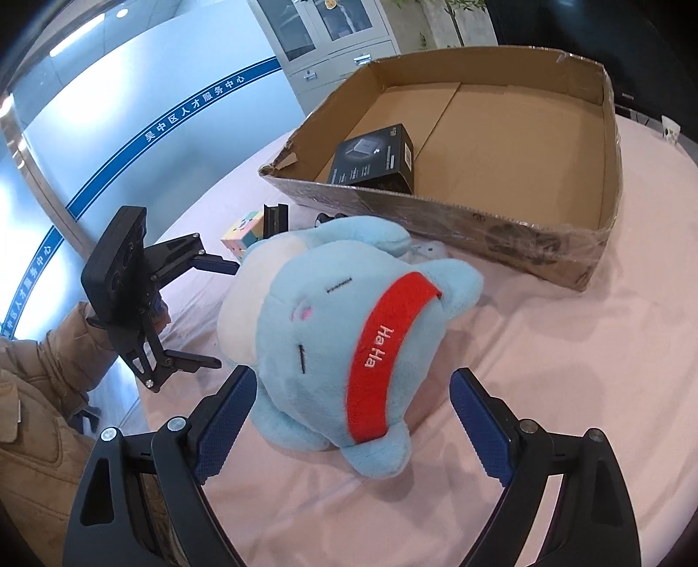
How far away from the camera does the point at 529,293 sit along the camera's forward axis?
19.2cm

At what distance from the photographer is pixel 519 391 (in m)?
0.151

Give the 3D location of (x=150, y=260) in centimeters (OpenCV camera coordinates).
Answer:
(-21.3, -3.4, 23.8)

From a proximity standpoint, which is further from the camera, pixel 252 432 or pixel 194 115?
pixel 194 115

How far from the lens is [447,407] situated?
0.548ft

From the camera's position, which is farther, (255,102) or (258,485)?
(255,102)

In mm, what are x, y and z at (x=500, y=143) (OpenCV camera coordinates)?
(203, -194, 274)

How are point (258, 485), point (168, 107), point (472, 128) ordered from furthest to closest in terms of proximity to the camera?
point (168, 107)
point (472, 128)
point (258, 485)

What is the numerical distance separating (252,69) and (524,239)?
6.500ft

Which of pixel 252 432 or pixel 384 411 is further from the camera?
pixel 252 432

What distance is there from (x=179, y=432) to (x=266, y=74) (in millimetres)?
2064

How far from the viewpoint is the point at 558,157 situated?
22.3 cm

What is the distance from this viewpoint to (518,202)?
0.764 ft

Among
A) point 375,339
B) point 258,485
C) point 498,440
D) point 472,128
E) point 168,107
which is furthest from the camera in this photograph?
point 168,107

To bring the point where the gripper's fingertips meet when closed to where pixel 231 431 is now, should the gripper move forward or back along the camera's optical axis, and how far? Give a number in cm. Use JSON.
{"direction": "back", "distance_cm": 5.0}

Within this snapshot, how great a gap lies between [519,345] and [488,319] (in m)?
0.034

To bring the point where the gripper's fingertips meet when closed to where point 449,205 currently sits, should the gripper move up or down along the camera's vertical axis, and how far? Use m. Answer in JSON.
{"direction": "up", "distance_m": 0.098}

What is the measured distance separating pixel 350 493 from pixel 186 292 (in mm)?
384

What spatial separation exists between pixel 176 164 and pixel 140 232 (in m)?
1.564

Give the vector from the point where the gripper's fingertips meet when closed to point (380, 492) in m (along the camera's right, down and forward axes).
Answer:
(0.022, 0.099, 0.015)

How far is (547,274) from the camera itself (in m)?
0.178

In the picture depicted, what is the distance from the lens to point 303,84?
1.305 m

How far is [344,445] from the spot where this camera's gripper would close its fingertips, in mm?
47

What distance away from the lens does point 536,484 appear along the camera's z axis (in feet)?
0.135

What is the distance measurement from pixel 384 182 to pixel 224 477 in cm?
34.9

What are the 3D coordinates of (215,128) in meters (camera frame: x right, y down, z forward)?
(-0.838, -1.046, 1.361)

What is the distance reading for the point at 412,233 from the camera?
0.898ft
